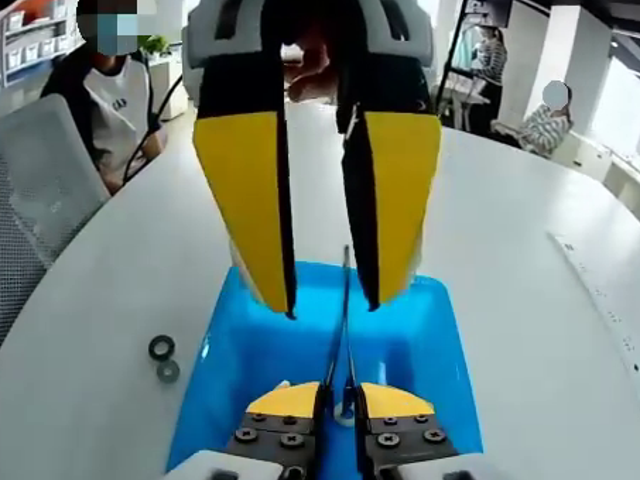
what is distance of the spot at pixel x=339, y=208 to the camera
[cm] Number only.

31.5

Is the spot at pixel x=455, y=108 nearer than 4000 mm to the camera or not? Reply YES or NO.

YES.

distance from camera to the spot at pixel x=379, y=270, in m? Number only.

0.072

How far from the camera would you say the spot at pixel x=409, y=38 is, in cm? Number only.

7.3

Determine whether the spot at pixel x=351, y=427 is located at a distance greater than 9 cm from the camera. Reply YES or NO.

YES.

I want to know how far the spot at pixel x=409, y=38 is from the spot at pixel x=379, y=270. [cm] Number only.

7.0

